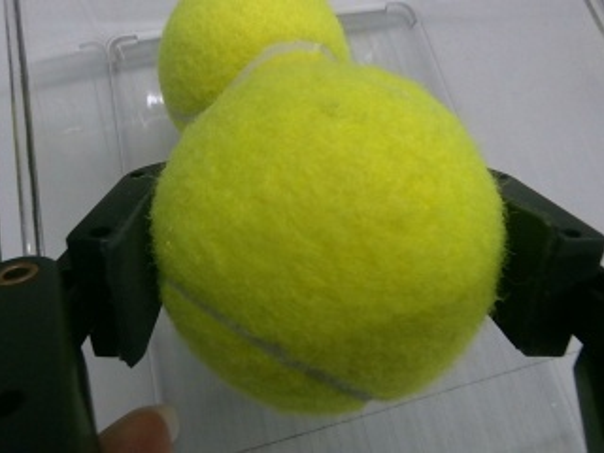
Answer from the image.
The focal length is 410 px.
> Which is closer to where the photo was taken from, the yellow tennis ball at (325, 234) or the surface at (503, 318)?
Pretty sure it's the yellow tennis ball at (325, 234).
> the camera and the surface at (338, 251) less than 4 cm apart?
No.
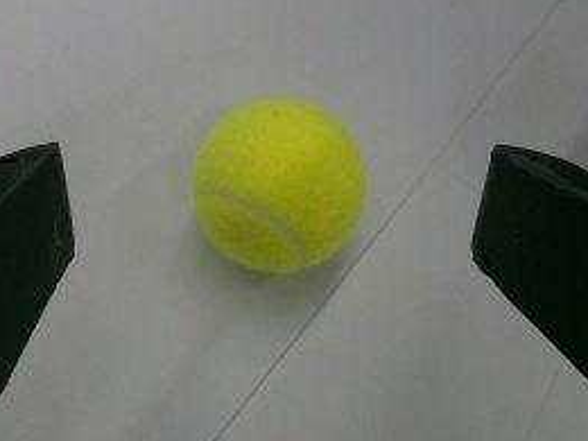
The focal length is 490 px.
> Which is closer to where the photo was taken from, the ball at (279, 182) or the surface at (3, 21)?
Pretty sure it's the ball at (279, 182).
> the camera and the surface at (204, 186) less than 12 cm apart?
No.
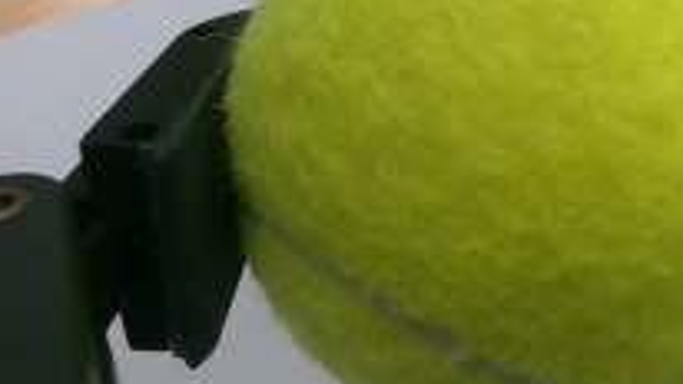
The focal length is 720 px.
> the camera and the ball at (532, 137) less than 4 cm apart?
No.
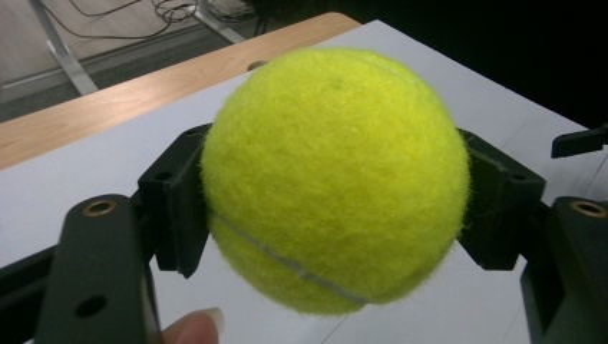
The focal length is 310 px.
> the camera and the fuzzy yellow-green ball at (334, 178) less than 14 cm apart?
Yes.
